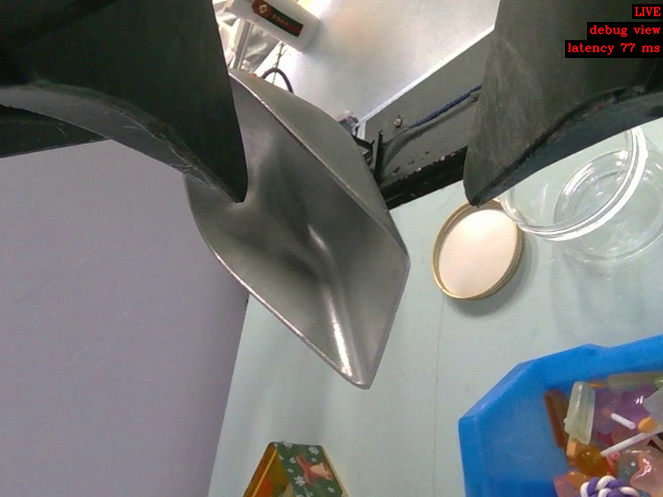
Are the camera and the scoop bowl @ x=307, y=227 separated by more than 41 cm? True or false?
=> false
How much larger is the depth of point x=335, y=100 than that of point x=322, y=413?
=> 22.0 cm
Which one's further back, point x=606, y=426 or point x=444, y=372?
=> point x=444, y=372
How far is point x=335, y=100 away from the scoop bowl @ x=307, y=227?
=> 55.5 cm
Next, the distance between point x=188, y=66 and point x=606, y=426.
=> 22.3 cm
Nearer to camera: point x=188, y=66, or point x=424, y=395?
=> point x=188, y=66
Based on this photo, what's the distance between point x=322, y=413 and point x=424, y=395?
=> 15.0 cm
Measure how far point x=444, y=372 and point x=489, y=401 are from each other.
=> 15.6 cm
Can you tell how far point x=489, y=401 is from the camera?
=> 20.1 cm
